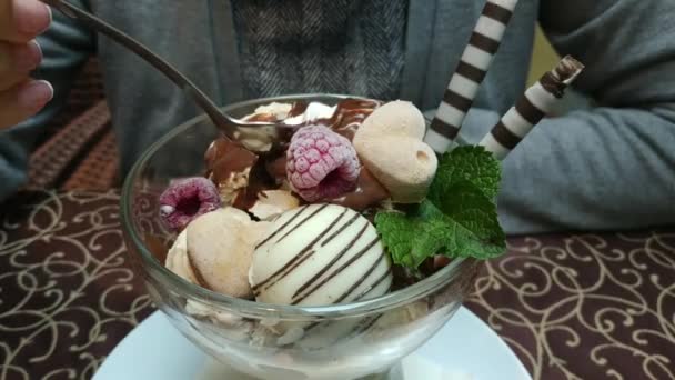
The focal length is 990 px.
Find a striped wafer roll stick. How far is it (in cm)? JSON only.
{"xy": [531, 108], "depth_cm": 31.7}
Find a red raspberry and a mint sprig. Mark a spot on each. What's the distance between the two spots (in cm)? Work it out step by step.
Red raspberry: at (321, 163), depth: about 29.7 cm
Mint sprig: at (450, 213), depth: about 31.8 cm
Gap in the image plane: about 4.4 cm
Depth gap = 31.8 - 29.7 = 2.1 cm
Total distance = sqrt(gap in the image plane^2 + depth gap^2) = sqrt(4.4^2 + 2.1^2) = 4.9 cm
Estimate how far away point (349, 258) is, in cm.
29.4
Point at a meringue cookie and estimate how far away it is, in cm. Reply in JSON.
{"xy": [398, 151], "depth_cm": 30.5}
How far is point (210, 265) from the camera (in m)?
0.292
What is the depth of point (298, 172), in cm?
30.4
